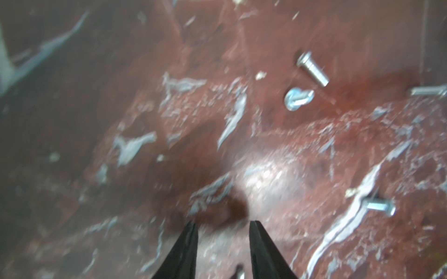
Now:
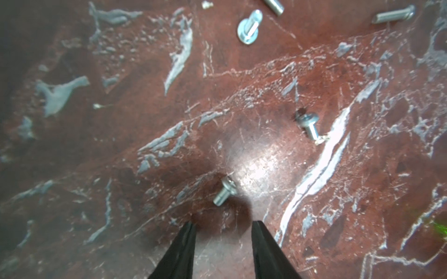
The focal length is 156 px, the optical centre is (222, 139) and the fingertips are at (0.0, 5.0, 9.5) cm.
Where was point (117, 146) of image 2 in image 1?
[173, 192]
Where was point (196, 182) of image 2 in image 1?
[235, 227]
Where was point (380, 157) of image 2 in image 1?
[406, 211]
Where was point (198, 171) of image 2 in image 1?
[238, 217]
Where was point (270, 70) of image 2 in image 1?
[310, 131]
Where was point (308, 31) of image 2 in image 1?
[346, 98]
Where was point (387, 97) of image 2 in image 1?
[416, 157]
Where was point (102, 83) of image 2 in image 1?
[165, 141]
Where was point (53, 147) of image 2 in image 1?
[121, 191]
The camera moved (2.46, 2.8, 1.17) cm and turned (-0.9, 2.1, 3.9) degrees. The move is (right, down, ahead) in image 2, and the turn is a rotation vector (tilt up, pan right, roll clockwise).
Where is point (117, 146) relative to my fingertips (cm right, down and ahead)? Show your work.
In image 1: (173, 192)
Lens distortion: small
With the camera's turn undone = (173, 192) rotated by (0.9, -2.1, -3.9) degrees = (171, 193)
Shift in x = 171 − 117 = 54 px
Pixels from centre = 171 − 222 = -51 px
Depth = (focal length × move right − pixels from centre × move ahead) / shift = (156 × 2.46 − (-51) × 1.17) / 54 = (383.76 − (-59.67)) / 54 = 443.43 / 54 = 8.2 cm
Right of the camera = (x − centre x) × depth / focal length = (117 − 222) × 8.2 / 156 = -5.5 cm
Down from the camera = (y − centre y) × depth / focal length = (146 − 139) × 8.2 / 156 = 0.4 cm
From the fingertips = (right, down, depth) − fingertips = (-5.5, 0.4, 8.2) − (0.0, 5.0, 9.5) = (-5.5, -4.6, -1.3) cm
Would closing now pinch that exact spot? no
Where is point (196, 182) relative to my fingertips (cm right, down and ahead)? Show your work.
In image 1: (235, 227)
Lens distortion: small, but non-square pixels can throw off triangulation
Depth ≈ 9.4 cm
Right of the camera = (x − centre x) × depth / focal length = (196 − 222) × 9.4 / 156 = -1.6 cm
Down from the camera = (y − centre y) × depth / focal length = (182 − 139) × 9.4 / 156 = 2.6 cm
From the fingertips = (right, down, depth) − fingertips = (-1.6, 2.6, 9.4) − (0.0, 5.0, 9.5) = (-1.6, -2.4, -0.1) cm
Would closing now pinch that exact spot? no
